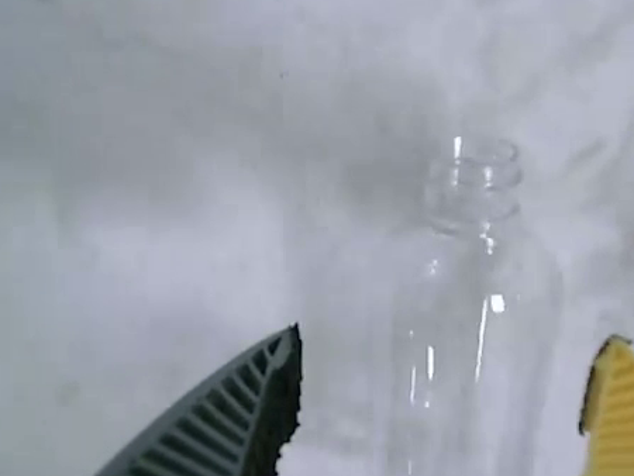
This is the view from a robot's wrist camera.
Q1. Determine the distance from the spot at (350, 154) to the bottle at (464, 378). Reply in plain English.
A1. roughly 2.8 in

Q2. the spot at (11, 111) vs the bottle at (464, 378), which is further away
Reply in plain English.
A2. The bottle at (464, 378) is farther.

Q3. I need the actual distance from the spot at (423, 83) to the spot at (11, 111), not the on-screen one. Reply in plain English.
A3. Just about 3.5 in.

